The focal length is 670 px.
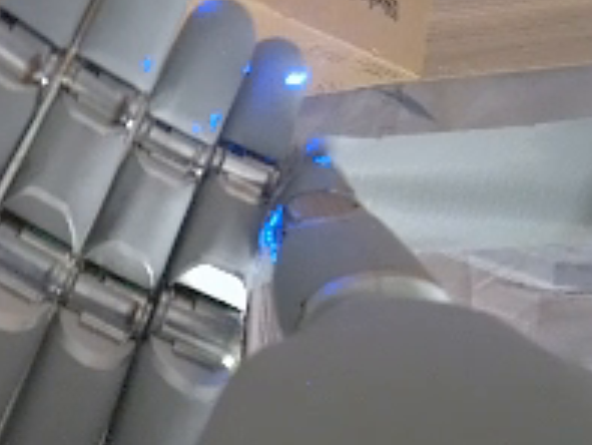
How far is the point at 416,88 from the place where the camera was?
2.635 feet

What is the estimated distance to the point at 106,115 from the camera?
11.4cm

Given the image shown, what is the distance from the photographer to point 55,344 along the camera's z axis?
104mm

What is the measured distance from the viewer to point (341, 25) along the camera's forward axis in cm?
43.0

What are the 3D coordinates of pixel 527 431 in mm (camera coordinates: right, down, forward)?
(18, 16, 63)

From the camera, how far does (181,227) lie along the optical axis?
0.122 meters

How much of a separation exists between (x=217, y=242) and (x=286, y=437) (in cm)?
6.8

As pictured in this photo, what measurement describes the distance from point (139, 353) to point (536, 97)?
709 mm

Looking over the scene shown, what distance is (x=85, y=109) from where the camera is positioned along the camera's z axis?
11.2 centimetres

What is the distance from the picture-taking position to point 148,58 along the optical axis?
0.386ft

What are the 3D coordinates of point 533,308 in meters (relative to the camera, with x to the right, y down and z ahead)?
(0.210, 0.082, 0.747)

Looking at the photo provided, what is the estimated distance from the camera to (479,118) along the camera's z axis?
2.573 ft

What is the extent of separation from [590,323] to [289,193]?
2.173 feet

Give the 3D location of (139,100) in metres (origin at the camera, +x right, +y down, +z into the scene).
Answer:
(-0.027, -0.020, 0.117)

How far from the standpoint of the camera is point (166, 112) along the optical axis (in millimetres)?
120
